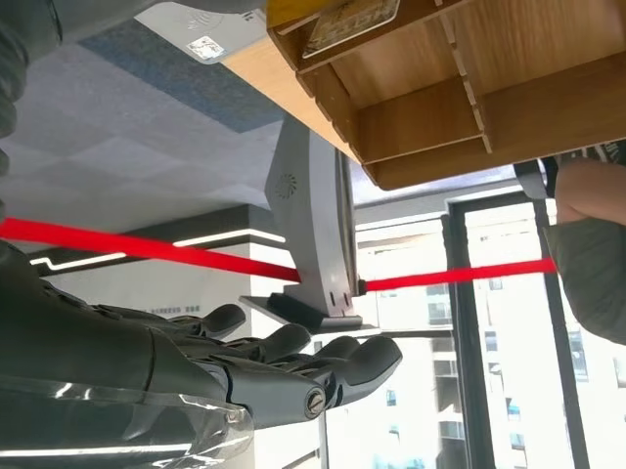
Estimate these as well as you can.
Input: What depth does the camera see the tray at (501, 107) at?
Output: 33.7 cm
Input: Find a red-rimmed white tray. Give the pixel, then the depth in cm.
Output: Not in view
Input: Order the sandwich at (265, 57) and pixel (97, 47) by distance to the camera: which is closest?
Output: Not in this picture
